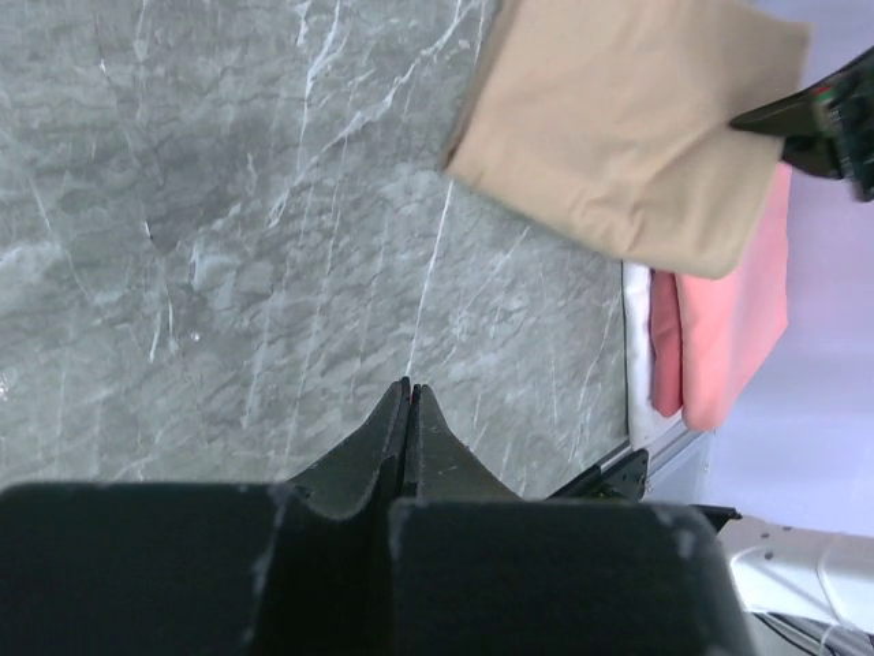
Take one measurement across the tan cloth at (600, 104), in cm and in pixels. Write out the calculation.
Actual span ≈ 20.8 cm
Edge pixels: (479, 66), (777, 160)
Span in pixels = sqrt((777 - 479)^2 + (160 - 66)^2) = 312 px
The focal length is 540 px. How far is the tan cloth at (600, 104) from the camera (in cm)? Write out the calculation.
Depth = focal length * actual span / span in pixels = 540 * 20.8 / 312 = 36.0 cm
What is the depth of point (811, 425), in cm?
64.1
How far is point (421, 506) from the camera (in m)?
0.033
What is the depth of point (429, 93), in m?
0.317
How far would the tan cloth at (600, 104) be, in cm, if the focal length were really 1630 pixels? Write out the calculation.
Depth = focal length * actual span / span in pixels = 1630 * 20.8 / 312 = 108.7 cm
